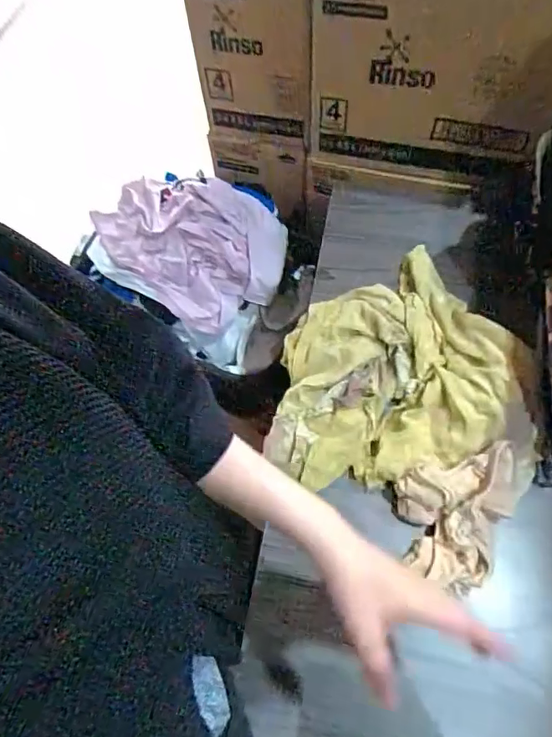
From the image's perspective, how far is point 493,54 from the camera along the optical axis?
765 mm

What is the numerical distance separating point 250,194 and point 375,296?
0.498 metres

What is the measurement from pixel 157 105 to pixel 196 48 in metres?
0.148

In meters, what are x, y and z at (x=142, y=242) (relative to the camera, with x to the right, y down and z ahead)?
(-0.265, -0.250, 1.015)

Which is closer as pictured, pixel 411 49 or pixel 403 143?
pixel 411 49

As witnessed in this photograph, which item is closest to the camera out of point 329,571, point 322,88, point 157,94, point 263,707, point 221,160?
point 329,571

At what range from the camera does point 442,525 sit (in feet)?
1.939

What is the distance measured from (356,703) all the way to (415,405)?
0.336 meters

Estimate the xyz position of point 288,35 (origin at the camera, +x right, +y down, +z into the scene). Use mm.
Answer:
(21, -529, 814)

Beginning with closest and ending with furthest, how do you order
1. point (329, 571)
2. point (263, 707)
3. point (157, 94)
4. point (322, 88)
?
1. point (329, 571)
2. point (263, 707)
3. point (322, 88)
4. point (157, 94)

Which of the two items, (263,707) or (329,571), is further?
(263,707)

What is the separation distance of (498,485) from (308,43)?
0.732m

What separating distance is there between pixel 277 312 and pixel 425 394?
47.8cm

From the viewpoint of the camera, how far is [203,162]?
106.1 cm

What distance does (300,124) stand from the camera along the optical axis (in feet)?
3.112

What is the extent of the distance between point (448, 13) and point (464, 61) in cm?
7.4

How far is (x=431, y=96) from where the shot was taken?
0.834m

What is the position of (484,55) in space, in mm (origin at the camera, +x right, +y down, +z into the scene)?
(315, -472, 772)

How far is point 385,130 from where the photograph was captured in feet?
2.948

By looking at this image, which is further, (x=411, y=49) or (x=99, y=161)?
(x=99, y=161)

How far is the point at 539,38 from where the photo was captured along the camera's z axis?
2.382 feet

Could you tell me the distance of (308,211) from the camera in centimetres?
111.1

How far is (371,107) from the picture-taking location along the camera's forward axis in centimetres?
87.4
